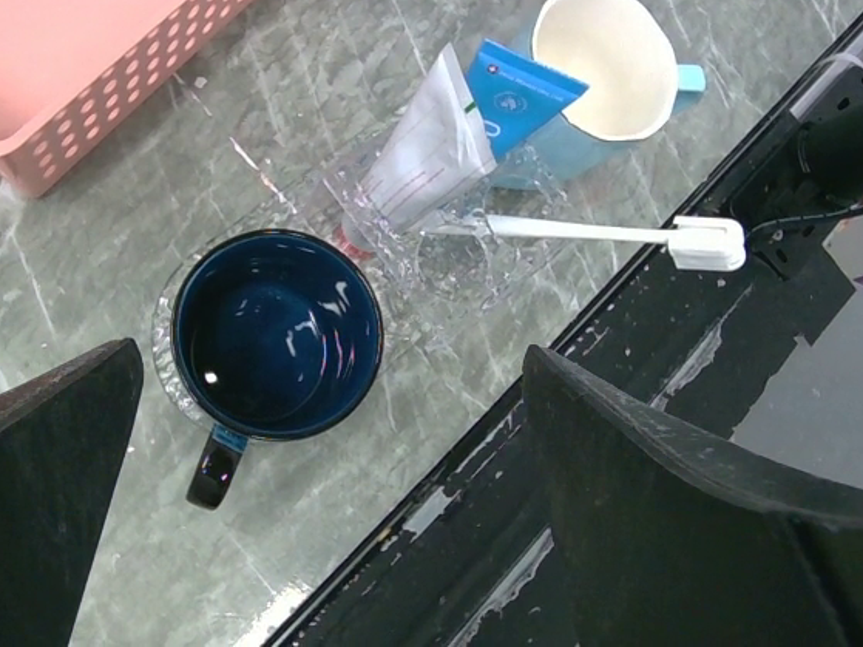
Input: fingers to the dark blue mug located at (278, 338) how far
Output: 20.6 cm from the fingertips.
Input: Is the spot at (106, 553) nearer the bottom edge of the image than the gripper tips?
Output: Yep.
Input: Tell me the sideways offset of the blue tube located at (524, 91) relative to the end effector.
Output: Maybe 7.2 cm to the right.
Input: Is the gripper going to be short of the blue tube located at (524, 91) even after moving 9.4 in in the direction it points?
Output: nope
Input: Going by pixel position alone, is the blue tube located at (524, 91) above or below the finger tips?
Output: In the image, the blue tube located at (524, 91) is above the finger tips.
